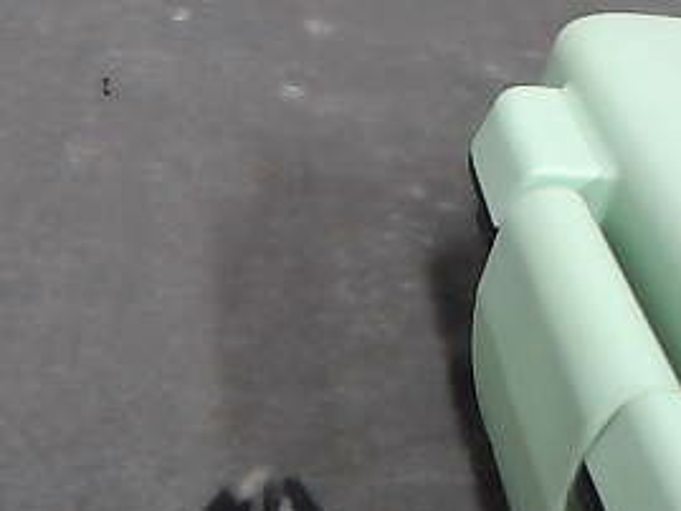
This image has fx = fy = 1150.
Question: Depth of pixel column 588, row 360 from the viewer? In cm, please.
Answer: ~23.1cm

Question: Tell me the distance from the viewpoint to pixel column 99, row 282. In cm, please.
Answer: ~34.0cm

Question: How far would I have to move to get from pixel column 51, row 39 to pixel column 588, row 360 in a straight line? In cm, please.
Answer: ~31.4cm

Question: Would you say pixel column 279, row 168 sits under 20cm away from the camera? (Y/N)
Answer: N

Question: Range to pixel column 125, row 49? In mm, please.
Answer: ~475mm

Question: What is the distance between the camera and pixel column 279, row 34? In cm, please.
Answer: ~51.2cm

